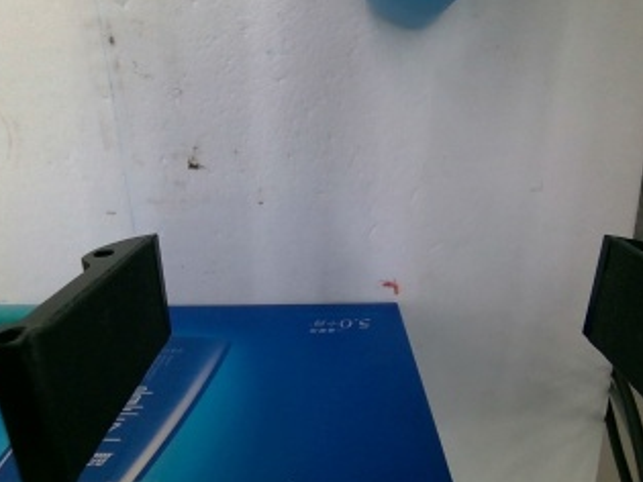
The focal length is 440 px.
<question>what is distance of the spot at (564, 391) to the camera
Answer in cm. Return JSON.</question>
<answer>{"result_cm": 28}</answer>
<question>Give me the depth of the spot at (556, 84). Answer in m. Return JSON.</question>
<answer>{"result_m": 0.23}</answer>
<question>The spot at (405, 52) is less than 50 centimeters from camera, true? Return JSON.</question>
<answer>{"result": true}</answer>
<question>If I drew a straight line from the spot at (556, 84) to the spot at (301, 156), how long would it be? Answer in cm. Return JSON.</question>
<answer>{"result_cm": 14}</answer>
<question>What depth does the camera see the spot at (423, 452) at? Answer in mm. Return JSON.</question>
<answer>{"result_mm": 153}</answer>
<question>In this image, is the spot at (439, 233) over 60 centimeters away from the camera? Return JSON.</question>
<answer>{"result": false}</answer>
